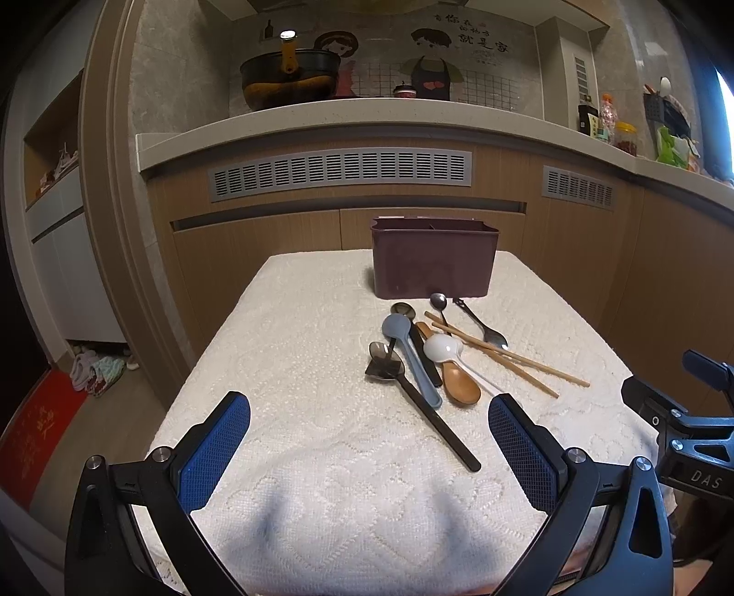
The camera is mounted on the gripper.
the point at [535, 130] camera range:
0.45 m
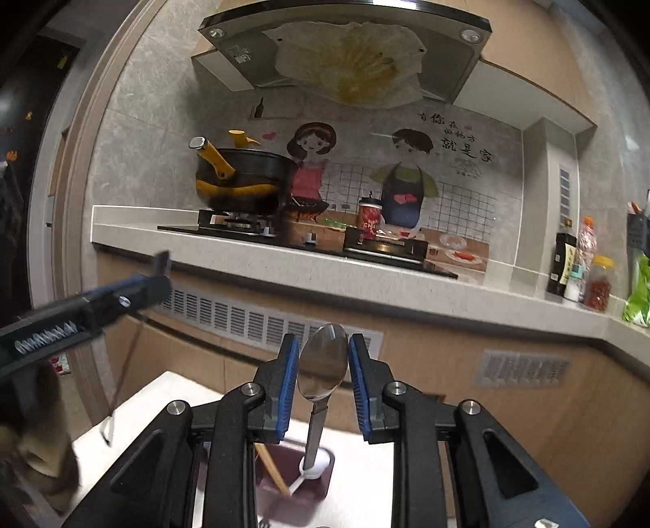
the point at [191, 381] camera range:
0.49 m
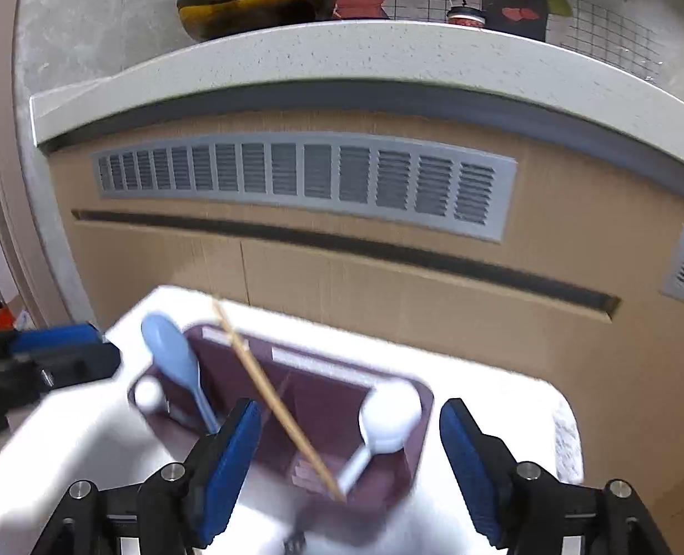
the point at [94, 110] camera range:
0.35 m
